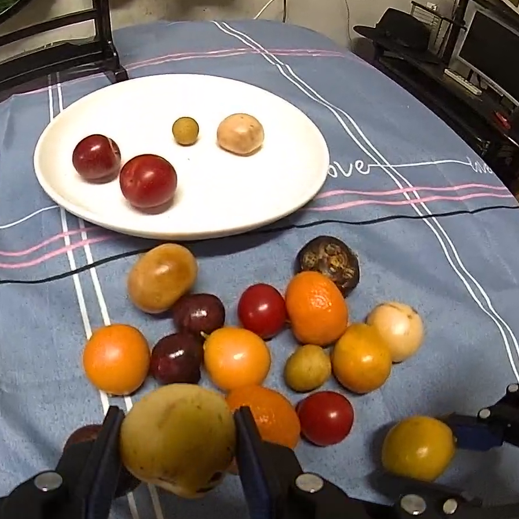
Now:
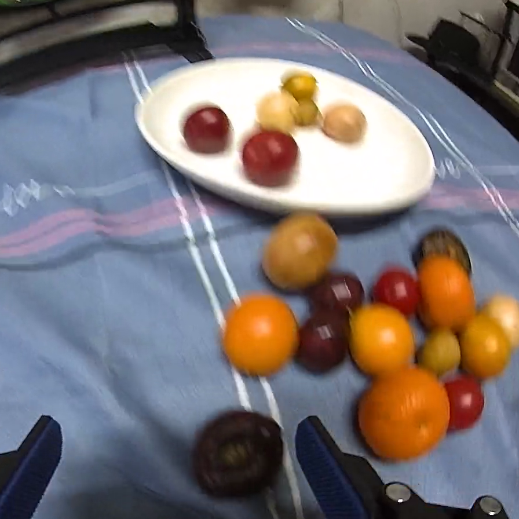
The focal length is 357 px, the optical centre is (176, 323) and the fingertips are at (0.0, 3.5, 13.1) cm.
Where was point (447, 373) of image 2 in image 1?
[320, 386]
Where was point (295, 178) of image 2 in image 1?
[175, 200]
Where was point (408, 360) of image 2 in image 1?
[263, 376]
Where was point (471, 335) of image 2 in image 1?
[342, 347]
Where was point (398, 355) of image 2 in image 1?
[249, 373]
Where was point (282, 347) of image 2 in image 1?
[133, 370]
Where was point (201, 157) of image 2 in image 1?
[91, 187]
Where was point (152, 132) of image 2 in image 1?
[43, 168]
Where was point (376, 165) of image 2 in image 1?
[269, 174]
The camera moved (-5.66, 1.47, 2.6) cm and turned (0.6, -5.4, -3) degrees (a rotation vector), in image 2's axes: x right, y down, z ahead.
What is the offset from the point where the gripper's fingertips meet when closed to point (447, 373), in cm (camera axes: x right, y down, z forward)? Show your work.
In image 1: (320, 386)
Lens distortion: too large to triangulate
Depth ≈ 15.9 cm
Right of the camera ≈ 15.5 cm
Down from the camera ≈ 2.9 cm
From the fingertips = (right, down, depth) − fingertips = (15.5, 2.9, 15.9) − (0.0, 3.5, 13.1) = (15.5, -0.6, 2.8) cm
Between the fingers? no
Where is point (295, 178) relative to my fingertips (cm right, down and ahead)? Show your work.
In image 1: (175, 200)
Lens distortion: too large to triangulate
Depth ≈ 24.0 cm
Right of the camera ≈ 8.9 cm
Down from the camera ≈ -10.9 cm
From the fingertips = (right, down, depth) − fingertips = (8.9, -10.9, 24.0) − (0.0, 3.5, 13.1) = (8.9, -14.4, 10.9) cm
Between the fingers? no
